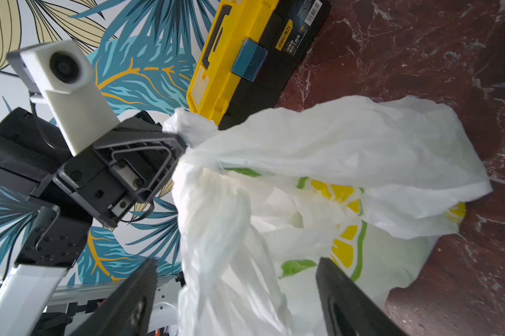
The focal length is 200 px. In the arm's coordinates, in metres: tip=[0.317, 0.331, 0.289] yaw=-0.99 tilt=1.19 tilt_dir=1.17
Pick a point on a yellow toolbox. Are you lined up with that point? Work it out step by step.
Yellow toolbox: at (273, 10)
Going straight down, the gripper lands at: (422, 259)
Error right in the image ≈ -0.070 m
Error up in the image ≈ 0.383 m
Image right, in the arm's axes = (cos(yaw), sin(yaw)) = (cos(-0.99), sin(-0.99)) = (0.549, -0.836)
Image up, in the arm's axes = (-sin(yaw), cos(yaw)) = (0.836, 0.549)
Move = error right · image right + error up · image up = -0.070 · (0.549, -0.836) + 0.383 · (0.836, 0.549) = (0.282, 0.269) m
New position = tip + move = (0.317, 0.331) + (0.282, 0.269) = (0.599, 0.600) m
Distance to move = √(0.282² + 0.269²) = 0.390 m
Lined up (within 0.02 m)? 0.390 ≥ 0.02, so no
